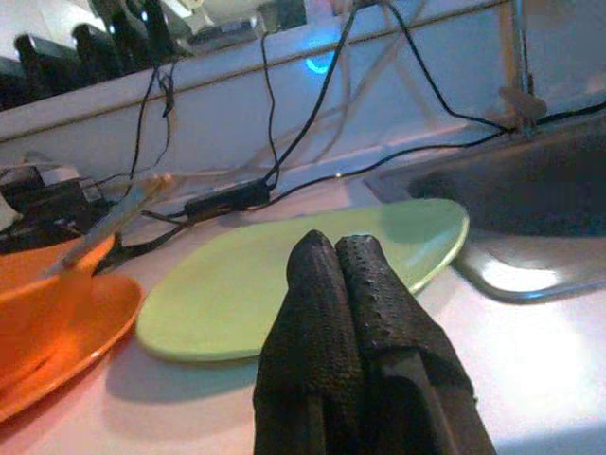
Looking at this photo, what's the depth of pixel [125, 102]?

About 0.575 m.

So how far away from us is pixel [389, 52] in this picture?

About 0.566 m.

Which has the larger distance to the camera, pixel [480, 320] or pixel [20, 212]?

Pixel [20, 212].

Distance of pixel [72, 50] from the lens?

About 0.689 m.

Work out how far pixel [254, 40] is from the camera's viewpoint.

About 0.550 m.

Give me the depth of pixel [248, 170].

About 0.615 m.

dist pixel [72, 50] to pixel [480, 320]?

About 0.806 m.

